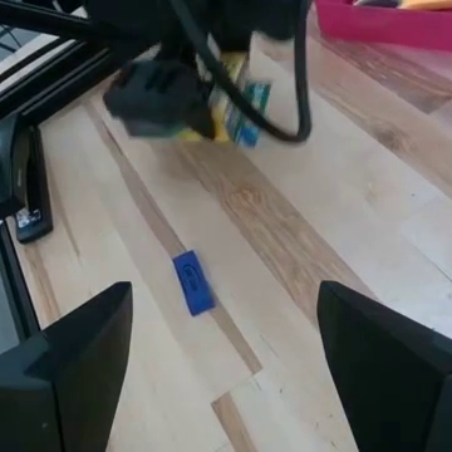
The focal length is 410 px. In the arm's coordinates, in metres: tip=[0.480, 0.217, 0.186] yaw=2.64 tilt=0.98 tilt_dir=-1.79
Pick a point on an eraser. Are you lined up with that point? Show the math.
Eraser: pixel (192, 283)
Going straight down, the gripper lands at: (313, 399)
Gap right in the picture ≈ -0.076 m
Gap up in the picture ≈ 0.086 m
Picture right, in the arm's axes = (cos(yaw), sin(yaw)) = (cos(2.64), sin(2.64)) = (-0.877, 0.481)
Picture up, in the arm's axes = (-sin(yaw), cos(yaw)) = (-0.481, -0.877)
Move = gap right · picture right + gap up · picture up = -0.076 · (-0.877, 0.481) + 0.086 · (-0.481, -0.877) = (0.025, -0.112) m
New position = tip + move = (0.480, 0.217) + (0.025, -0.112) = (0.505, 0.105) m
Length of the move = √(0.025² + (-0.112)²) = 0.115 m
Lined up (within 0.02 m)? 0.115 ≥ 0.02, so no
